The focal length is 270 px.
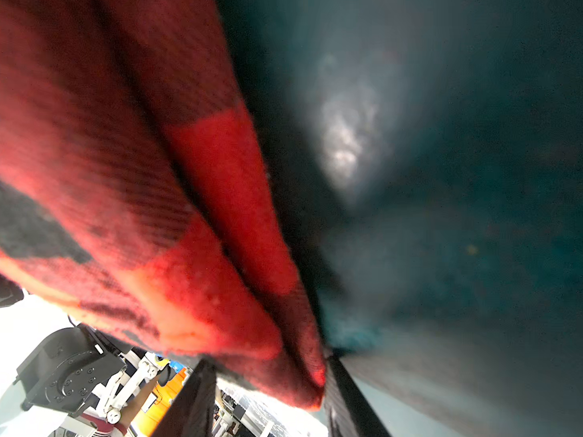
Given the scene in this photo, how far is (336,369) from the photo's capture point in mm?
80

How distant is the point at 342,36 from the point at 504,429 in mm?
80

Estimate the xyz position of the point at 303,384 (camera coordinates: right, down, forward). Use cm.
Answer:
(0.3, 4.6, 8.0)

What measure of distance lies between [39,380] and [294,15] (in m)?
0.418

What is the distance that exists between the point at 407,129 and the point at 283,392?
74 millimetres

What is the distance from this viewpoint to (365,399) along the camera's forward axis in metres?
0.069

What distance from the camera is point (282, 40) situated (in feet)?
0.118

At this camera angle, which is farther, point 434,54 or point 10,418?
point 10,418

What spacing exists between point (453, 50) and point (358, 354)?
7.3 centimetres

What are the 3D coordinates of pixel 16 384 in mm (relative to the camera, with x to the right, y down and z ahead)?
(-308, 175, 266)

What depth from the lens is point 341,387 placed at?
73mm

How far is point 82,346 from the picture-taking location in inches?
12.09

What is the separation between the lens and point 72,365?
294 mm

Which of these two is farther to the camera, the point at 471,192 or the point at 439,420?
the point at 439,420

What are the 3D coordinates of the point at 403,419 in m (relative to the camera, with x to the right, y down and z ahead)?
(0.035, 0.061, 0.091)

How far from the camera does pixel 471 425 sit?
70mm

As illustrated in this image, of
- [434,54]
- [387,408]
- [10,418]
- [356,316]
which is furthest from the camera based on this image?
[10,418]

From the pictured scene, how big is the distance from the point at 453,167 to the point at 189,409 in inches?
2.83

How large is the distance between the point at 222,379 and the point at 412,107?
8.7cm

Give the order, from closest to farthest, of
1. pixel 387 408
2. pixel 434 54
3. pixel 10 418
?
pixel 434 54 → pixel 387 408 → pixel 10 418

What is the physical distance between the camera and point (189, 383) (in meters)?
0.069

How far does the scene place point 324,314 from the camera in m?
0.075
